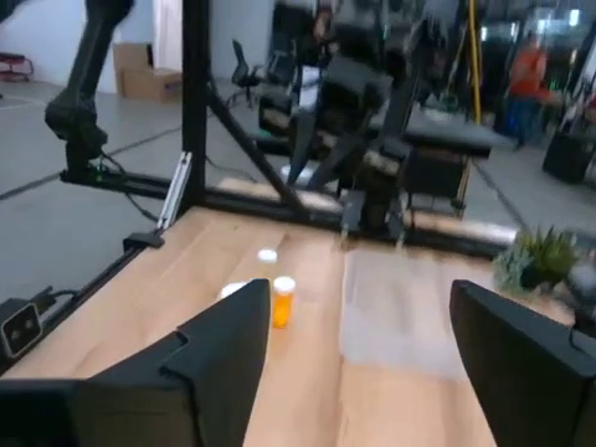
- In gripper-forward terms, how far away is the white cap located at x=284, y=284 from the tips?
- 34.4 cm more.
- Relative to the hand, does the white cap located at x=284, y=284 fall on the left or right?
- Confirmed: left.
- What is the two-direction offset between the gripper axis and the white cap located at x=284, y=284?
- Move the gripper 6.6 cm left and 18.7 cm down.
